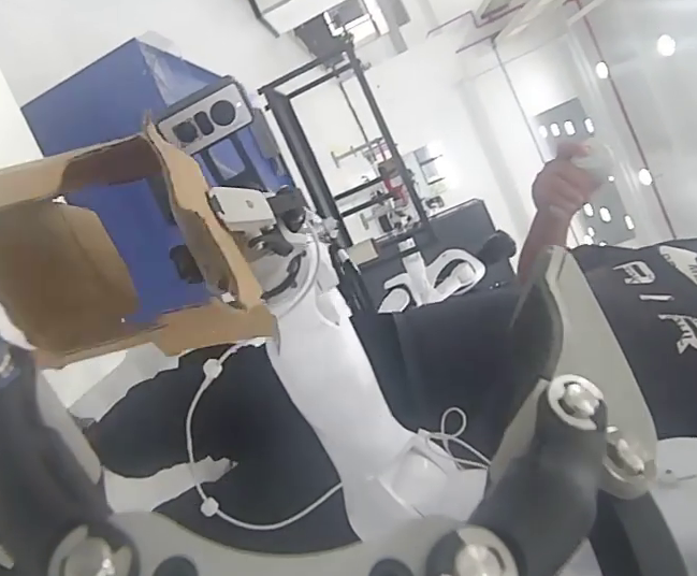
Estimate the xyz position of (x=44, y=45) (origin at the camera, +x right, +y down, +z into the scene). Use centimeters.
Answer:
(-122.1, -96.9, 183.2)

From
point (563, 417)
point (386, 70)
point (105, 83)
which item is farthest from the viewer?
point (386, 70)

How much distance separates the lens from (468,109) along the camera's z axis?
719.7cm

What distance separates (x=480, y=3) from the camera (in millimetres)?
6891

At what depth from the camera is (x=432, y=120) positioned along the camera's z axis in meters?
7.11

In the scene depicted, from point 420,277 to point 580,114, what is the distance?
203.52 inches

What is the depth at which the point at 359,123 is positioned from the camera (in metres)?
6.12

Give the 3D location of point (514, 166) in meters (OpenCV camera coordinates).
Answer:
(2.304, -1.694, 7.257)

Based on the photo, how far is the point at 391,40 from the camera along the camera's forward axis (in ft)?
22.49

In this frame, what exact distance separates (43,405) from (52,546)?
20mm

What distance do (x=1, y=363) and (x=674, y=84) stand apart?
7504 mm

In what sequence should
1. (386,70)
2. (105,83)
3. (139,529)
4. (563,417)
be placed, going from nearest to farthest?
(139,529)
(563,417)
(105,83)
(386,70)

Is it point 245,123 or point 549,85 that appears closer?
point 245,123

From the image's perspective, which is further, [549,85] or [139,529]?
[549,85]

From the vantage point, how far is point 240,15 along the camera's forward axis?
207.63 inches

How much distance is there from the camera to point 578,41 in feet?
22.79

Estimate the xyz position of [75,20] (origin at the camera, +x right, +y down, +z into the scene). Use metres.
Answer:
(-1.252, -1.224, 2.101)

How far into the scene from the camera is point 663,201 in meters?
6.93

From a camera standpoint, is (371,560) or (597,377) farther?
(597,377)

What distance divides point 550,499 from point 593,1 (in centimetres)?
810.7

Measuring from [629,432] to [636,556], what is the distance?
0.73 inches

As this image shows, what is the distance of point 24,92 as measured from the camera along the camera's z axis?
1636mm

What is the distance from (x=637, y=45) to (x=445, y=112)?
95.18 inches
